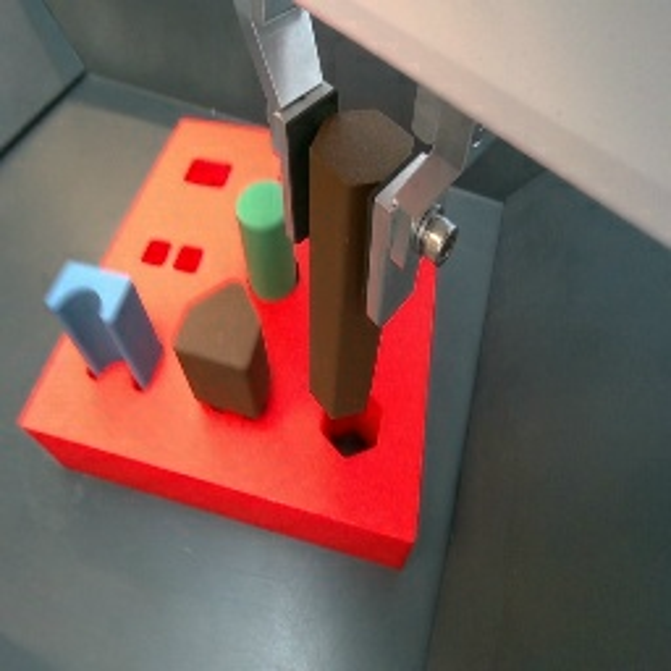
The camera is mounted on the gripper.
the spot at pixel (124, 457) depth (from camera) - 226 mm
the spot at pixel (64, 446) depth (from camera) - 242 mm
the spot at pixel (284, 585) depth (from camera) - 241 mm
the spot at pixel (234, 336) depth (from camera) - 198 mm
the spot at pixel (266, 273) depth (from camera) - 253 mm
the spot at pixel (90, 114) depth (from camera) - 450 mm
